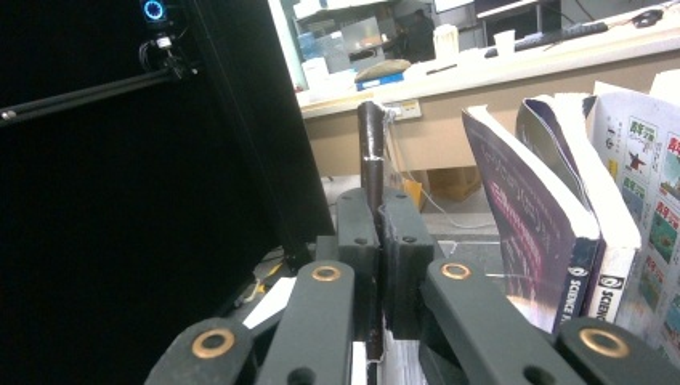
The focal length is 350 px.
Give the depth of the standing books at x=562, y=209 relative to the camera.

It's roughly 112 mm from the lens.

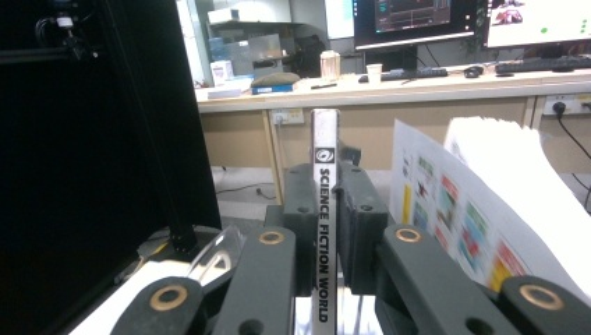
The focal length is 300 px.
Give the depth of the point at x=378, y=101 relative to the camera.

It's roughly 1404 mm from the lens.

